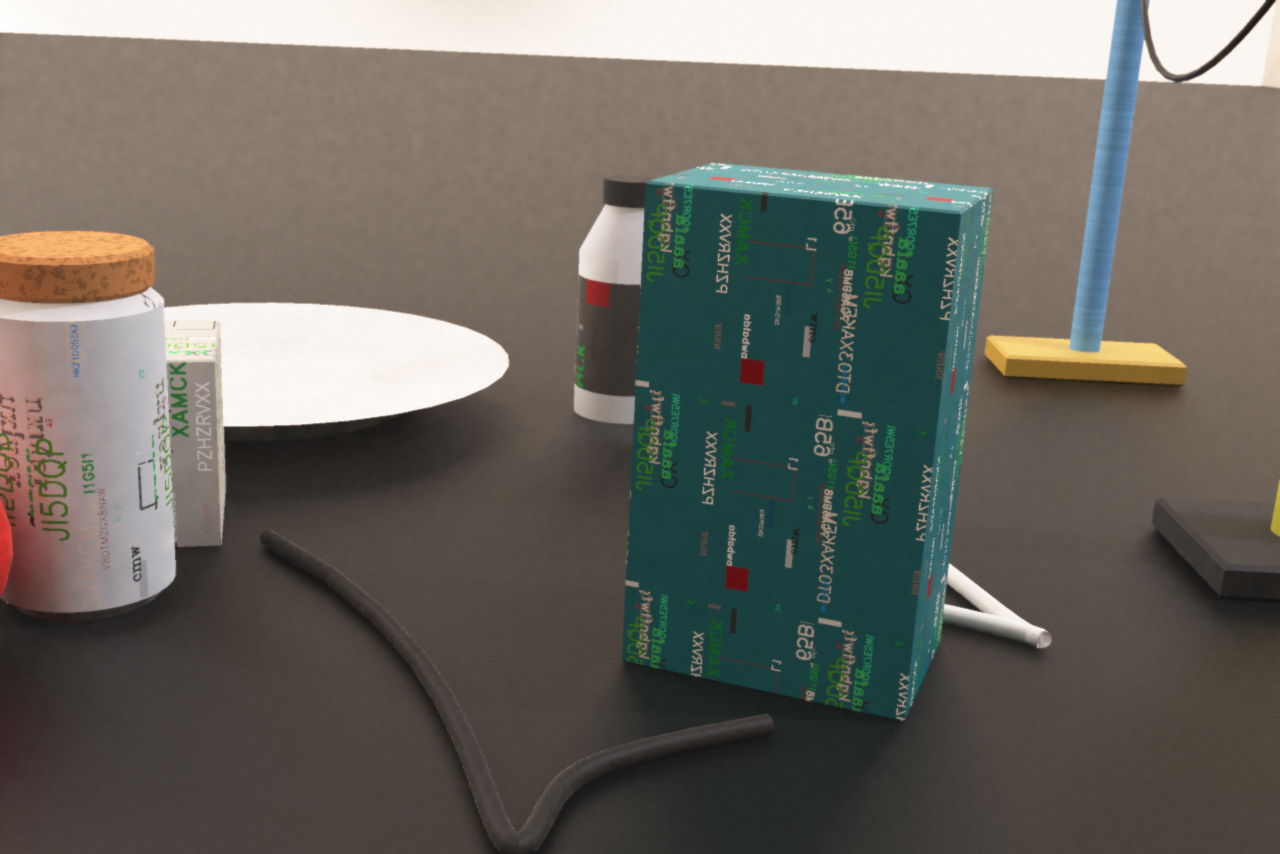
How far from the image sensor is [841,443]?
1.481 ft

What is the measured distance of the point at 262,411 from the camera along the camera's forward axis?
75.0 centimetres

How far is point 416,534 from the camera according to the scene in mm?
605

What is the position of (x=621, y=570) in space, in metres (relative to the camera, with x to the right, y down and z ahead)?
(-0.007, 0.057, 0.579)

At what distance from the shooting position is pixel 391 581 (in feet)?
1.827

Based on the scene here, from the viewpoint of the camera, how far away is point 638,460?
0.478 meters

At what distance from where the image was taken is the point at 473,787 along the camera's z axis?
0.408 m

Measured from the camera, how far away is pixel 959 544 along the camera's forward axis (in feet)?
2.053

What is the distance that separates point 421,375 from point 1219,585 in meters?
0.436

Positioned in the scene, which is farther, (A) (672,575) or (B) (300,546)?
(B) (300,546)

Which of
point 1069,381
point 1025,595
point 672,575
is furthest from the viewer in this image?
point 1069,381

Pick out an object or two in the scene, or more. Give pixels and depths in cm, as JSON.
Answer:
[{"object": "jar", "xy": [84, 425], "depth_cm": 48.5}, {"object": "bottle", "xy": [610, 304], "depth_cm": 75.8}]

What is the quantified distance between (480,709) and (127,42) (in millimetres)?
4344

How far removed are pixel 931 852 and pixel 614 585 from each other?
19.7 cm

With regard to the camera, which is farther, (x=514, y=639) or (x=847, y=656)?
(x=514, y=639)

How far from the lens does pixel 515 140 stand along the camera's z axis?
216.4 cm

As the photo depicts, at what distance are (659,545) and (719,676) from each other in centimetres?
4.9

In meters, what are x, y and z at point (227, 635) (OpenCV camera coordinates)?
(-0.142, 0.072, 0.505)
